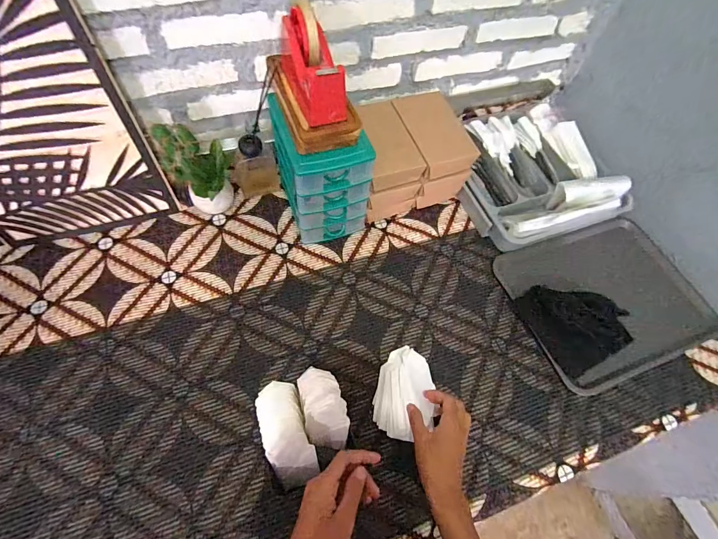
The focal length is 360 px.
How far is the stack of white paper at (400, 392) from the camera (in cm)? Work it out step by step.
Edges: (404, 345), (404, 441)
Real span ≈ 15.4 cm
Span in the image = 441 - 345 = 96 px
Distance = focal length · real span / span in the image = 360 · 15.4 / 96 = 57.8 cm
